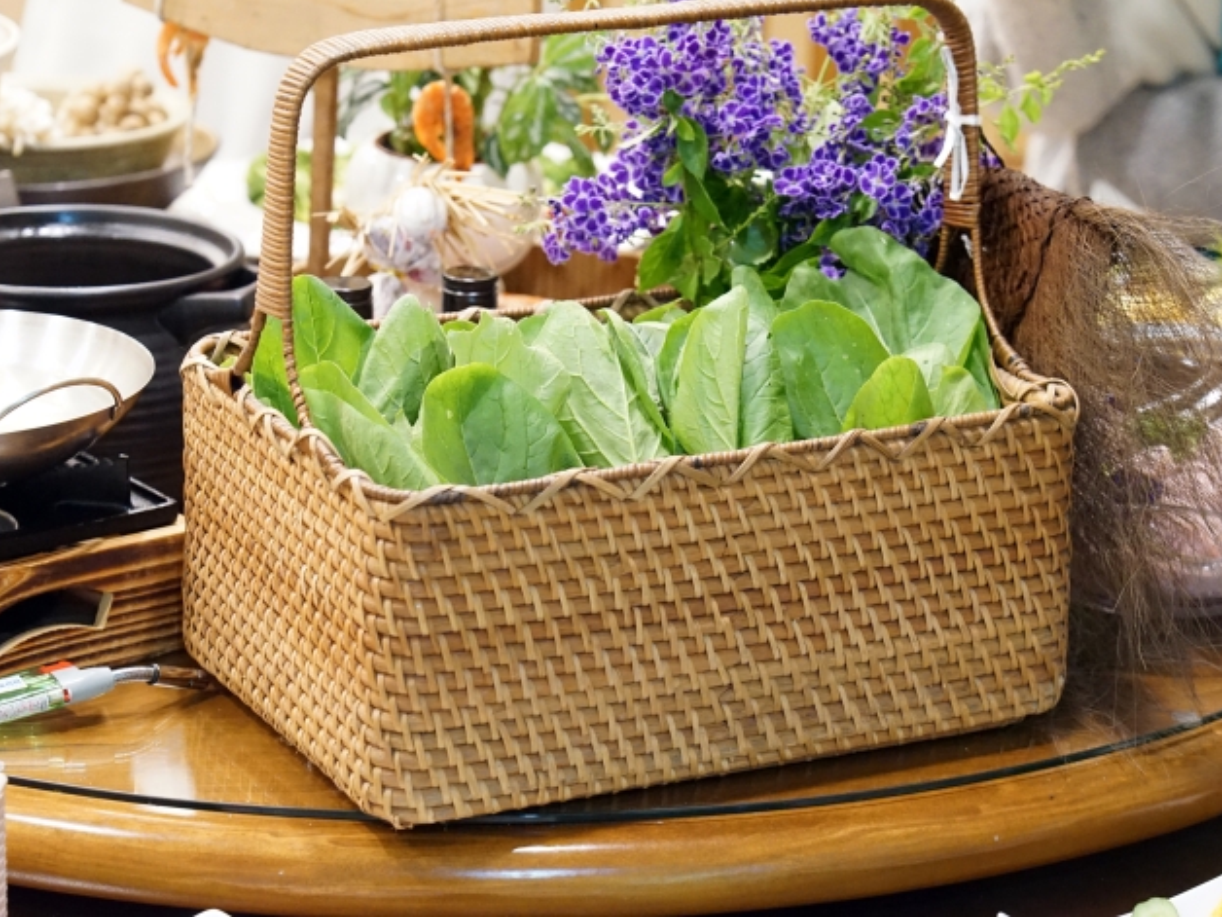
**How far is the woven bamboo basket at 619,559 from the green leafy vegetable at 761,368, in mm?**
Straight line: 153 millimeters.

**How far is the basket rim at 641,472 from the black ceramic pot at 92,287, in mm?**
Straight line: 527 millimeters.

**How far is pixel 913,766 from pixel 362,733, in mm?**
Straight line: 306 millimeters.

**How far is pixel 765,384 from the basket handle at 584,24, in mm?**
Straight line: 214 millimeters.

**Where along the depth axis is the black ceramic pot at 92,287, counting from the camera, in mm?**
Looks like 1731 millimeters.

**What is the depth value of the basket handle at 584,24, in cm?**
It's roughly 141.8 centimeters from the lens.

